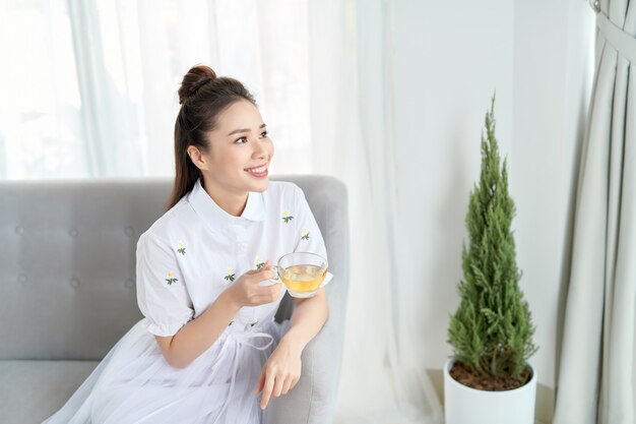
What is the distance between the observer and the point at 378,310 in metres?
2.49

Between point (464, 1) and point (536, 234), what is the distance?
2.85 feet

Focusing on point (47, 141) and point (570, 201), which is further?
point (47, 141)

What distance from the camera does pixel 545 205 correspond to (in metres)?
2.22

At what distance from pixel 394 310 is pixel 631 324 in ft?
2.81

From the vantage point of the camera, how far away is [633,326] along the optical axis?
204 cm

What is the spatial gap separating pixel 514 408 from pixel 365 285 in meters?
0.71

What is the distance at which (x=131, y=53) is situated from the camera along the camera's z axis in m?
2.43

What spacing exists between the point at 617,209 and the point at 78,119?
6.61 ft

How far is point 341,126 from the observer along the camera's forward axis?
2336 mm

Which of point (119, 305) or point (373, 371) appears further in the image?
point (373, 371)

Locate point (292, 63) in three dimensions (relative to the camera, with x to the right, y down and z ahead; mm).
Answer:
(-97, -555, 2367)

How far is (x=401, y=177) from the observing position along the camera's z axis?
2420mm

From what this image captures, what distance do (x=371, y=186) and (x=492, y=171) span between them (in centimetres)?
47

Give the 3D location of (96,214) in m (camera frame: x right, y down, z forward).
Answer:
(-0.74, 0.01, 2.10)

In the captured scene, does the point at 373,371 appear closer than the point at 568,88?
No

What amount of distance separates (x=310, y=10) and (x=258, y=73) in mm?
303

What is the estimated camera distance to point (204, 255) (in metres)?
1.68

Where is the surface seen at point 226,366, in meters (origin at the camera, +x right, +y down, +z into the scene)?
(-0.25, 0.42, 1.71)

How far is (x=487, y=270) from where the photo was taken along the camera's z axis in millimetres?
2150

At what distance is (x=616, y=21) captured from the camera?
1.91m
